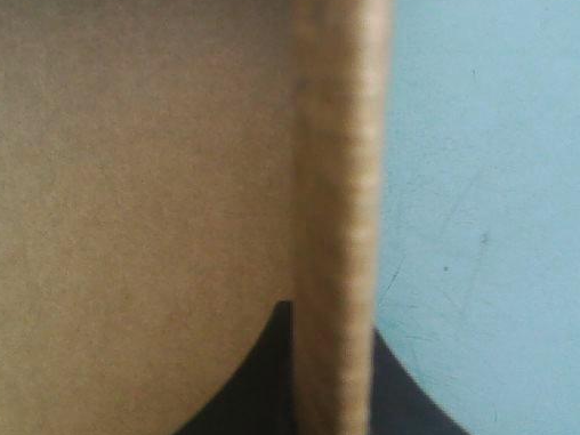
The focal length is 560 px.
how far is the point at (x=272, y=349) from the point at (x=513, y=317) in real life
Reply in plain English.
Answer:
Approximately 34.7cm.
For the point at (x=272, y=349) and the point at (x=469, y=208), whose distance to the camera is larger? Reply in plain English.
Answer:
The point at (x=469, y=208) is the more distant one.
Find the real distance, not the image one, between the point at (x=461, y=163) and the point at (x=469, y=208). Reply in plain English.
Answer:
Close to 3.7cm.
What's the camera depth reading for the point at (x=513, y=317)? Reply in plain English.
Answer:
Somewhere near 40.0cm.
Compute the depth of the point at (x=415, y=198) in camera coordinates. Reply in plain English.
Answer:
About 43.6cm from the camera.
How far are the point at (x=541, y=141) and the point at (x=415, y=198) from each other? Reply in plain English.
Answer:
Best guess: 11.0cm.
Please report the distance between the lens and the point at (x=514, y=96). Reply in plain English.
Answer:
Around 45.0cm.
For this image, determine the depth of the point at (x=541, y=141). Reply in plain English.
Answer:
Somewhere near 43.6cm.
